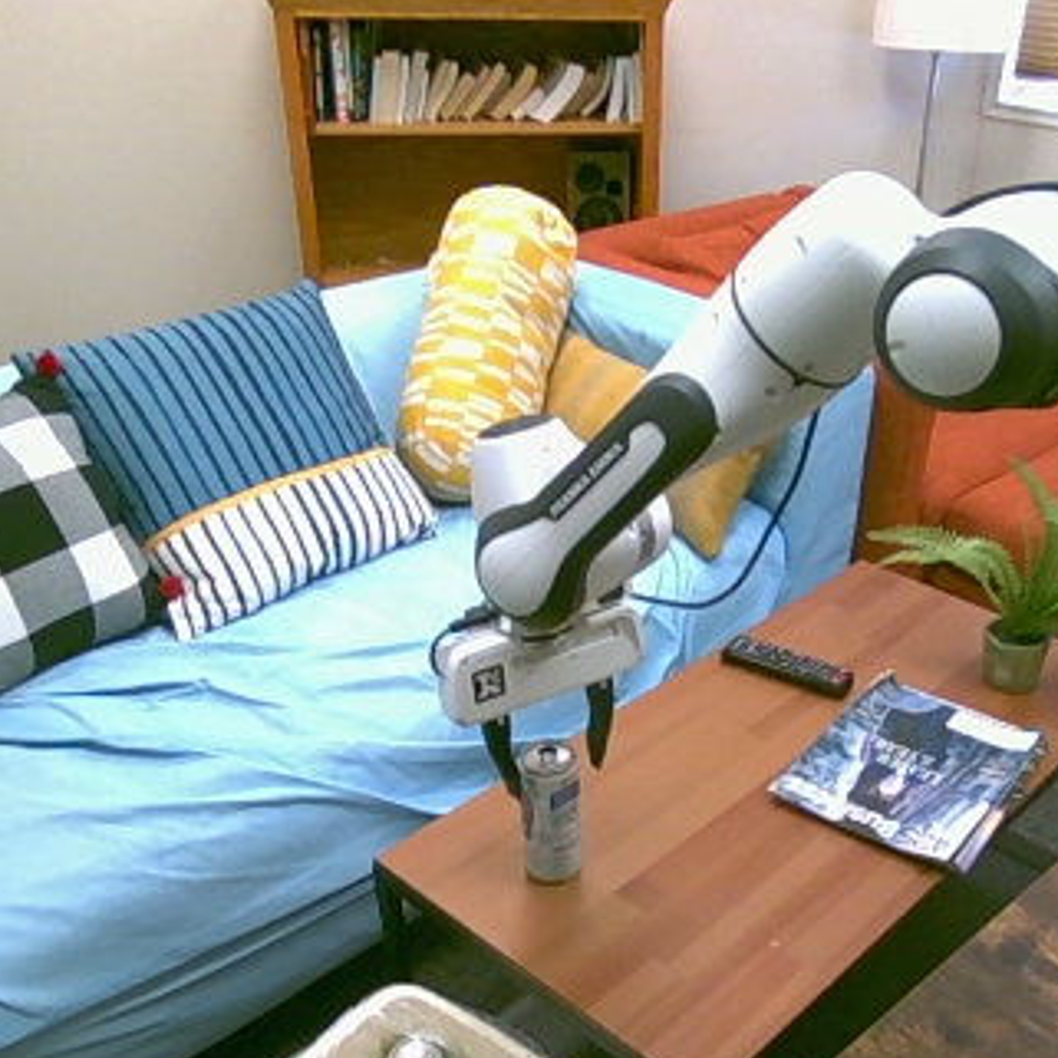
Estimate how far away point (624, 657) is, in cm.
121.9
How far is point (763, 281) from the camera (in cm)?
84.3
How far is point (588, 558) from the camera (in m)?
0.956
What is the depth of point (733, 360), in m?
0.867
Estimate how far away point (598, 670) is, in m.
1.208
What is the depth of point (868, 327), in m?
0.831
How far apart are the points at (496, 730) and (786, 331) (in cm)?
48.4
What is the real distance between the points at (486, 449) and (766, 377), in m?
0.292
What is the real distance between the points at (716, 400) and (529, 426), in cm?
23.7
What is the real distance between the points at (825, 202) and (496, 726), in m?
0.552
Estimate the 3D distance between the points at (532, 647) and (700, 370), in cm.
36.1
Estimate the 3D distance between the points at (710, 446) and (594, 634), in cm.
33.6
